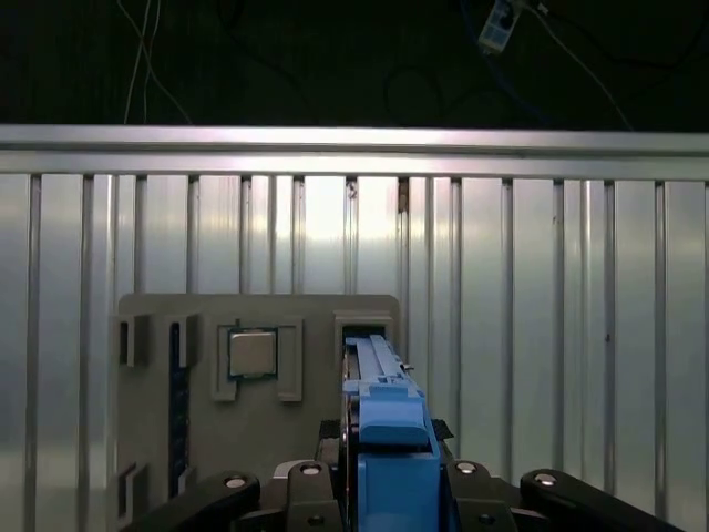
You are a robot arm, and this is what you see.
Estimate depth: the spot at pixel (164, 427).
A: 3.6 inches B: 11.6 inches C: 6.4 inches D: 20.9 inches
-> B
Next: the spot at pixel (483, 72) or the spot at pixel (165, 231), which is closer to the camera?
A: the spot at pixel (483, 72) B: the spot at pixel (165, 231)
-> B
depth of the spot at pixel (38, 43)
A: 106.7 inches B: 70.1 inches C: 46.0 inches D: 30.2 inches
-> C
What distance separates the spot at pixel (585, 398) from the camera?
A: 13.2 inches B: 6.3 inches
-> A
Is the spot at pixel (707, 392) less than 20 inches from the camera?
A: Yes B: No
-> A
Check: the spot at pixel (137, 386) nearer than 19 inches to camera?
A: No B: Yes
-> B
